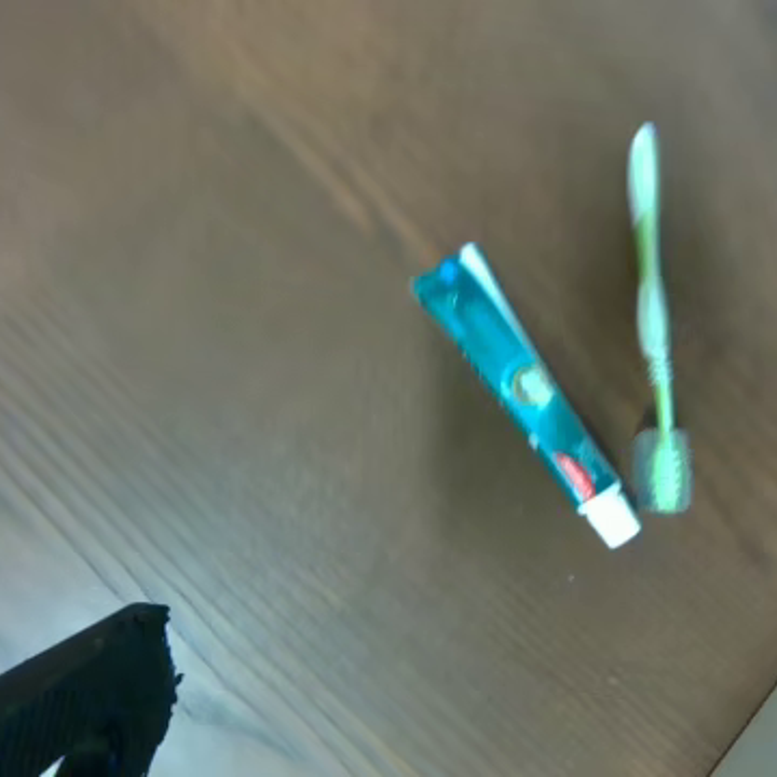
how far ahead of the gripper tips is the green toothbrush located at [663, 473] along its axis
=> 18.7 centimeters.
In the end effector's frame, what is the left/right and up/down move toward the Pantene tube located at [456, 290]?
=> Left: 1.6 centimeters, down: 2.5 centimeters.
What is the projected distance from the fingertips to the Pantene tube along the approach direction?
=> 22.9 centimeters.
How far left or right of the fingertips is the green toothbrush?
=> Right: 7.4 centimeters.
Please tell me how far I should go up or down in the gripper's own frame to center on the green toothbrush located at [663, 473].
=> Down: 9.5 centimeters.
